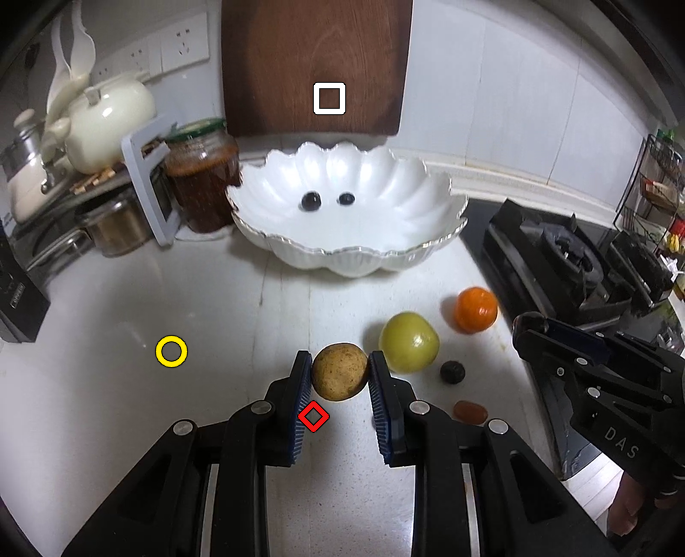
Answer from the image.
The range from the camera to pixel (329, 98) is 0.31 m.
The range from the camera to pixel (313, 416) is 0.18 m.
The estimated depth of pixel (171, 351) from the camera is 0.21 m.
